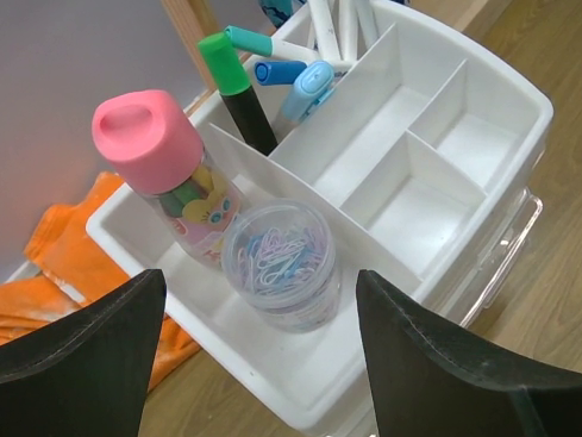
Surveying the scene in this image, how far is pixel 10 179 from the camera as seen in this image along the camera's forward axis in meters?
0.56

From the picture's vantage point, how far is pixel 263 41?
0.28 meters

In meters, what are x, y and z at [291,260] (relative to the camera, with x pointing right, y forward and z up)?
(0.000, 0.246, -0.022)

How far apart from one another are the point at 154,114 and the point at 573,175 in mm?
458

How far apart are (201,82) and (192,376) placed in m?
0.43

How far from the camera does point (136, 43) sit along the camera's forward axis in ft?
1.96

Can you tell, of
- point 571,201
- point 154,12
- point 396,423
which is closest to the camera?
point 396,423

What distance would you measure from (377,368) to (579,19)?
64.1cm

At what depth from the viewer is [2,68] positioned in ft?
1.63

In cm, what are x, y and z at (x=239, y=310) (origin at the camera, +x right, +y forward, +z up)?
(-3.1, 28.4, -5.6)

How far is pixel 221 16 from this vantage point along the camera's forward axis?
662mm

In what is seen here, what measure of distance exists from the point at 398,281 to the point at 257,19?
0.57 meters

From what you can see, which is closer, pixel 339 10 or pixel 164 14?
pixel 339 10

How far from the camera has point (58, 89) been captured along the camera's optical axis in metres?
0.55

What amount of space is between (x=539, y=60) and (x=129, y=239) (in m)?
0.54

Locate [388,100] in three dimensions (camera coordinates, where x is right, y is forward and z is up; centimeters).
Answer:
(7.0, 33.6, 8.4)

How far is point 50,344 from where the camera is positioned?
0.280ft

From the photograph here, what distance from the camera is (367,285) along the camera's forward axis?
13.6 cm

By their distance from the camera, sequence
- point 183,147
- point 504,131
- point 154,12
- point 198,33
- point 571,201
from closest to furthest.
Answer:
point 183,147
point 504,131
point 198,33
point 571,201
point 154,12

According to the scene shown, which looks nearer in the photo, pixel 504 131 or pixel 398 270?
pixel 398 270

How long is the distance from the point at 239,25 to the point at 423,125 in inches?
19.52

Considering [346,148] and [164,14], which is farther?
[164,14]

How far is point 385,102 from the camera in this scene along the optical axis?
1.099 feet
